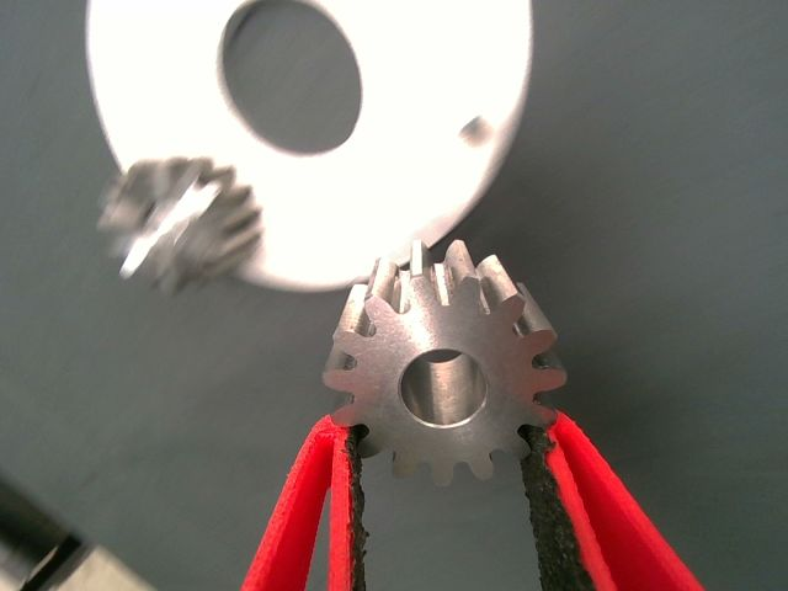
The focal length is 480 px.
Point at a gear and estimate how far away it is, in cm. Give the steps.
Location: (179, 214)
Endpoints: (157, 160), (201, 279)
Size in pixels = √((201 - 157)² + (279 - 160)²) = 127 px
Physical size ≈ 3.7 cm
Distance from the camera = focal length × physical size / size in pixels = 480 × 3.7 / 127 = 14.0 cm
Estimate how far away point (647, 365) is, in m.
0.167
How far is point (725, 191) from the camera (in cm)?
14.4
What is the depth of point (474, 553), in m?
0.216
